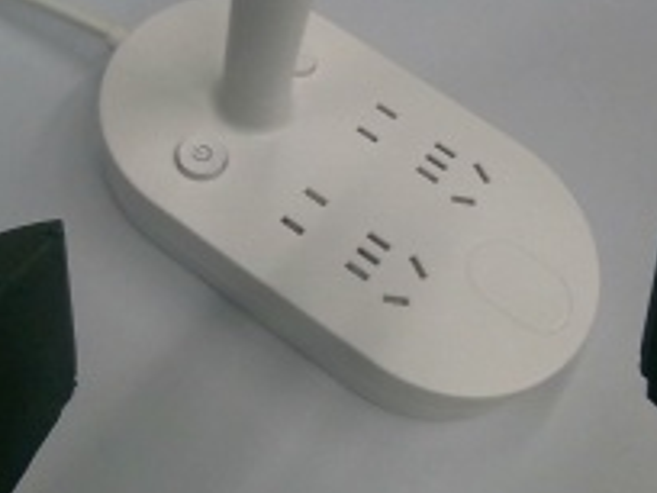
Range to the spot at <494, 404>? A rough figure will do.
Answer:
about 21 cm
Work out how far the spot at <520, 404> is from the spot at <410, 330>. A rough figure will do.
Answer:
about 6 cm
distance camera the spot at <600, 217>
A rough figure will do.
Answer:
about 28 cm
